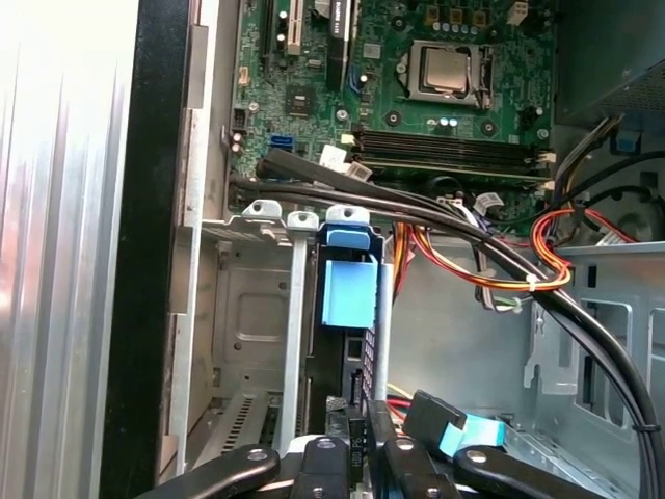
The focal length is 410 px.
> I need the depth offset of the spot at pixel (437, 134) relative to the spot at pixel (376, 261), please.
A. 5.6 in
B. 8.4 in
A. 5.6 in
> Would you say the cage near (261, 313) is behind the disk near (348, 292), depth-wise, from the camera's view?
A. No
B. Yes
B. Yes
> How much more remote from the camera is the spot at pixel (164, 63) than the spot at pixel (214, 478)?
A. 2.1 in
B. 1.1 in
A. 2.1 in
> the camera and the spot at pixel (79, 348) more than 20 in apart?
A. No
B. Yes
A. No
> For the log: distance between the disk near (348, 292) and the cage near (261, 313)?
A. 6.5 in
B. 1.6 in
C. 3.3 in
A. 6.5 in
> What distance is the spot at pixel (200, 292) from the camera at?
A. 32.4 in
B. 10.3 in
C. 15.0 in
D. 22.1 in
B. 10.3 in
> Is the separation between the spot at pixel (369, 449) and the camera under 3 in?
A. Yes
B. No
B. No
